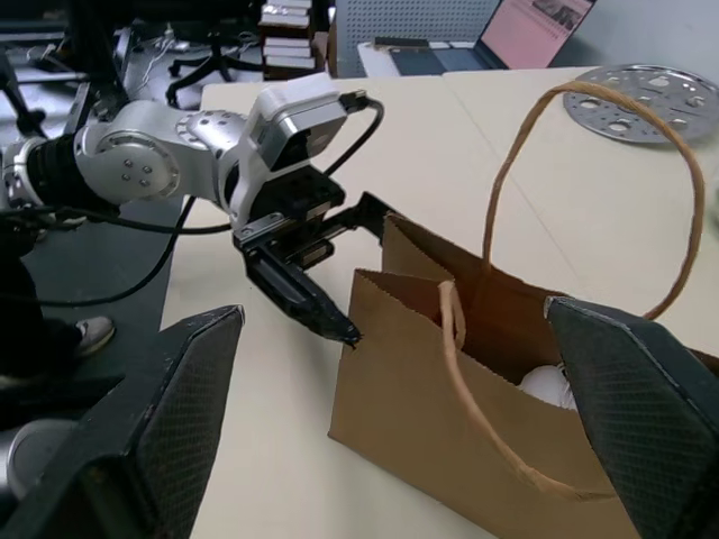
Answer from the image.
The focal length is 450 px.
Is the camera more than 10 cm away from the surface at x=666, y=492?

nope

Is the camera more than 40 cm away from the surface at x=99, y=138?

nope

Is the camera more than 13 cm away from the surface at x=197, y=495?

nope

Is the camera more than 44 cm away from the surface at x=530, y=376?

nope

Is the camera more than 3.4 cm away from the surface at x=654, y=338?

yep

